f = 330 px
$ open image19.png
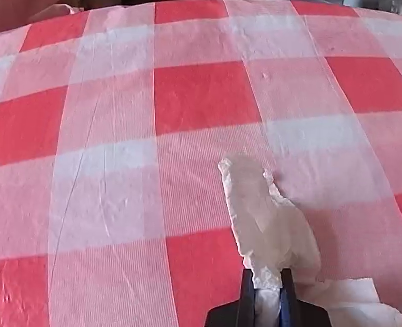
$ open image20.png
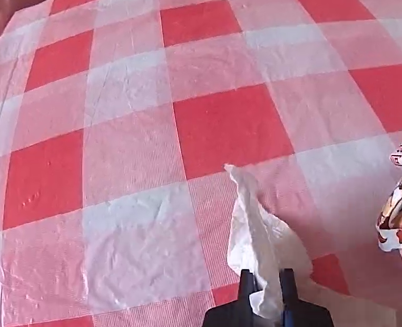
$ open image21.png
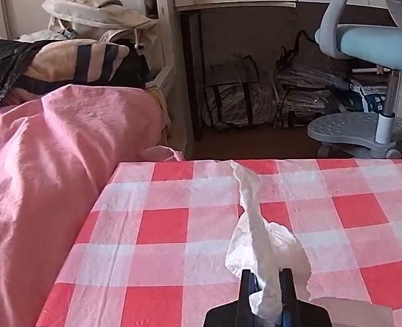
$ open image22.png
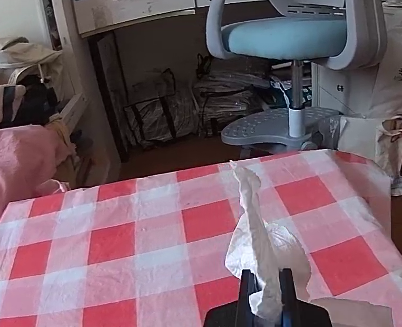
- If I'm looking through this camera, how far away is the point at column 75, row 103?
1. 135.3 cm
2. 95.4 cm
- 2
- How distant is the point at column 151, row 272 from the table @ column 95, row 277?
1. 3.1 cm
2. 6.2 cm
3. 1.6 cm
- 2
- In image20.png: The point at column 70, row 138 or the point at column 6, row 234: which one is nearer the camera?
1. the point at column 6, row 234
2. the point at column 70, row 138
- 1
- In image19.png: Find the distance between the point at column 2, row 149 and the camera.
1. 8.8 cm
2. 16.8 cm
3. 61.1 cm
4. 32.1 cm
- 2
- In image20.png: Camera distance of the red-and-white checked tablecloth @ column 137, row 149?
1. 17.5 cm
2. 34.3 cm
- 1
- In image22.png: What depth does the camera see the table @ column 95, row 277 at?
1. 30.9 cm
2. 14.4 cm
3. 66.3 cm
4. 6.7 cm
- 1
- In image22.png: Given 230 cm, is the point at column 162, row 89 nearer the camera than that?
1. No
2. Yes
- 2
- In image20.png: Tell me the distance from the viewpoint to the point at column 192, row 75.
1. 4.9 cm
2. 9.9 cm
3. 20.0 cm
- 3
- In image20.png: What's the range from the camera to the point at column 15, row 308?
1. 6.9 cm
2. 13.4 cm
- 2
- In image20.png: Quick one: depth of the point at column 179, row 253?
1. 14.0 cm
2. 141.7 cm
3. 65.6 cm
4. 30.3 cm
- 1
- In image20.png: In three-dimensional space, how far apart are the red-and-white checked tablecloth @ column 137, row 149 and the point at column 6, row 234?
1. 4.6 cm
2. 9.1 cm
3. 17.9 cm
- 2
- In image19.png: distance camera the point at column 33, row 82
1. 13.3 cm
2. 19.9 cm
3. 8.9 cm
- 2
